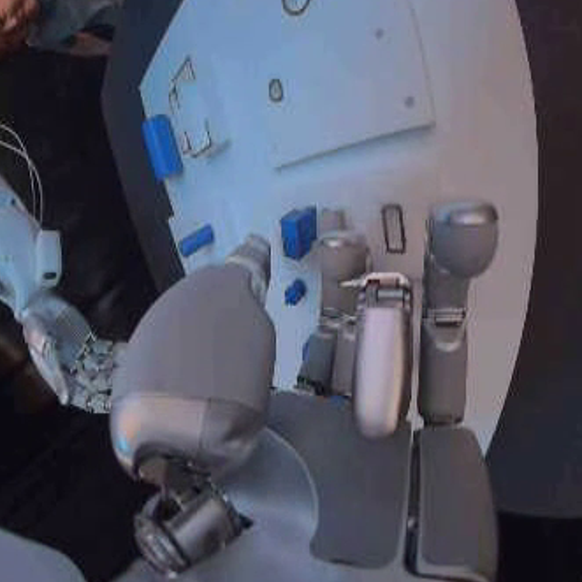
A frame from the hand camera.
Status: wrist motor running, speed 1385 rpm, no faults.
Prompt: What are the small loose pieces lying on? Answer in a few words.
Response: A pale tabletop

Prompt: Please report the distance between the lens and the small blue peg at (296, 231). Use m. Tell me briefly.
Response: It's roughly 0.138 m from the lens.

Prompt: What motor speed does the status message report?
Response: The reported motor speed is 1385 rpm.

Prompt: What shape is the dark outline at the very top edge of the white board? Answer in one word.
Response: Round

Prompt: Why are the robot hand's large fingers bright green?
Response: They are grey, not green.

